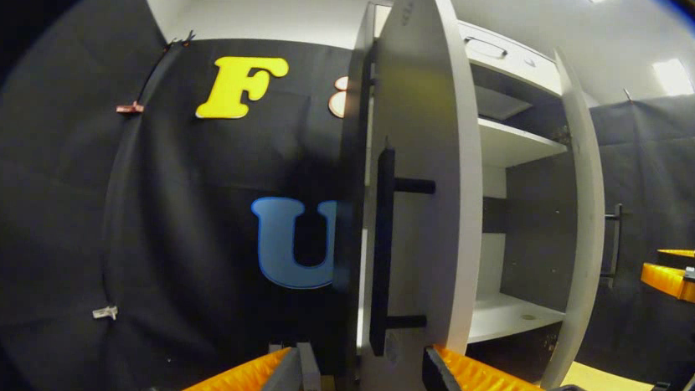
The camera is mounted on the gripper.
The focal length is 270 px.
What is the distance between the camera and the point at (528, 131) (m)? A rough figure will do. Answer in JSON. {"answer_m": 0.62}
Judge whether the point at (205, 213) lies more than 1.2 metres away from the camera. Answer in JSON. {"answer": false}
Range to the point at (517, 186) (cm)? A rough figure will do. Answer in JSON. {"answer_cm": 68}
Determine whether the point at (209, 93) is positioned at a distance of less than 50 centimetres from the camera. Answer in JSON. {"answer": false}
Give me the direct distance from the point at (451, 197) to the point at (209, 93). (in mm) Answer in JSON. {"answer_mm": 927}
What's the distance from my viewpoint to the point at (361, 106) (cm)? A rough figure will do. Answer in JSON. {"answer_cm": 39}
